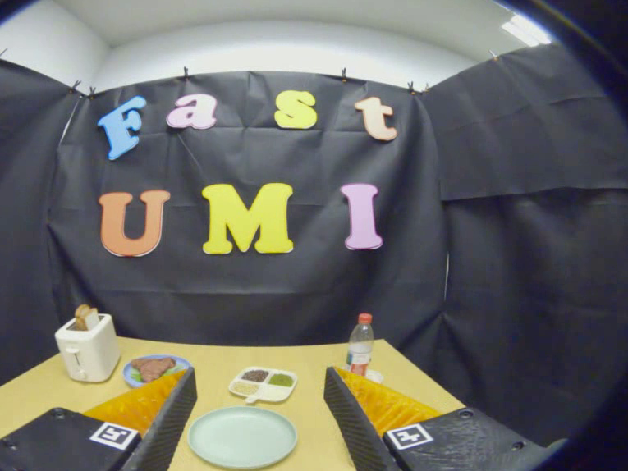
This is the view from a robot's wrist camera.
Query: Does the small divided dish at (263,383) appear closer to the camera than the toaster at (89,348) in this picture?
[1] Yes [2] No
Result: 2
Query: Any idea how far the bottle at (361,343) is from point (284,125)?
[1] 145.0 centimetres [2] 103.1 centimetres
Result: 2
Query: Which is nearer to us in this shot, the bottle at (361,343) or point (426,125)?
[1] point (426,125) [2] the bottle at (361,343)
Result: 2
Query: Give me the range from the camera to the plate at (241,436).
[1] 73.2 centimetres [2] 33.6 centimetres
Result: 2
